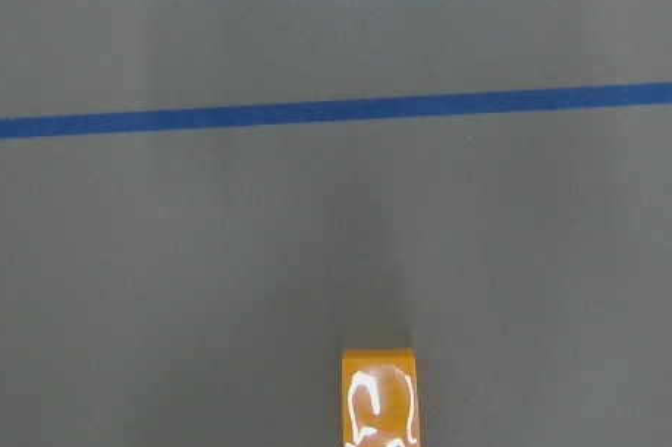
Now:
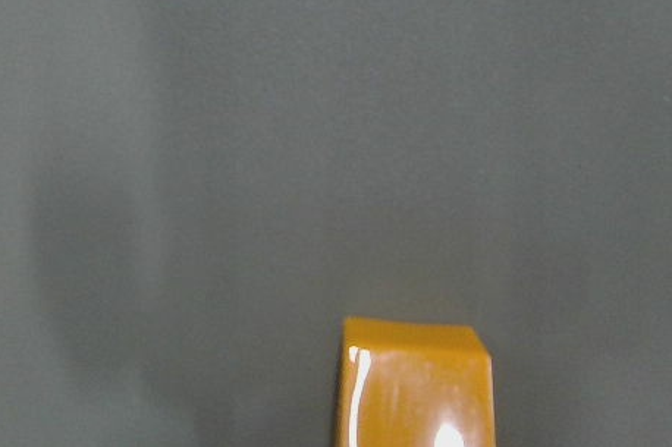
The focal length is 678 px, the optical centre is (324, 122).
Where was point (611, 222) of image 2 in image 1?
[475, 284]
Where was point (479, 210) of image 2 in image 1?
[405, 285]
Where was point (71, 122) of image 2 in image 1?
[193, 259]
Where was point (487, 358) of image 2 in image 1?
[410, 358]
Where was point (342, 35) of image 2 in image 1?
[325, 201]
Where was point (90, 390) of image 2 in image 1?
[212, 401]
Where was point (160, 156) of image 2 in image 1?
[239, 272]
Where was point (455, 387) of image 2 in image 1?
[393, 374]
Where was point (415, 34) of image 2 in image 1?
[362, 197]
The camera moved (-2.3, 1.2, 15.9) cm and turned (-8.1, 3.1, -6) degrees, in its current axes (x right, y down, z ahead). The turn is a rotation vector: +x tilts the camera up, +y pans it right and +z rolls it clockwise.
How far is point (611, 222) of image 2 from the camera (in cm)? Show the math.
In image 1: (475, 284)
Lens distortion: small
With the camera's turn undone = (475, 284) rotated by (8.1, -3.1, 6) degrees = (422, 197)
Shift in x = 422 − 611 = -189 px
Pixels from centre = 422 − 324 = 98 px
Depth = (focal length × move right − pixels from centre × move ahead) / shift = (678 × (-2.3) − 98 × 15.9) / (-189) = (-1559.4 − 1558.2) / (-189) = -3117.6 / (-189) = 16.5 cm
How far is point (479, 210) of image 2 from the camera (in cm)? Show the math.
In image 1: (405, 285)
Lens distortion: small
With the camera's turn undone = (405, 285) rotated by (8.1, -3.1, 6) degrees = (354, 191)
Shift in x = 354 − 479 = -125 px
Pixels from centre = 354 − 324 = 30 px
Depth = (focal length × move right − pixels from centre × move ahead) / shift = (678 × (-2.3) − 30 × 15.9) / (-125) = (-1559.4 − 477) / (-125) = -2036.4 / (-125) = 16.3 cm
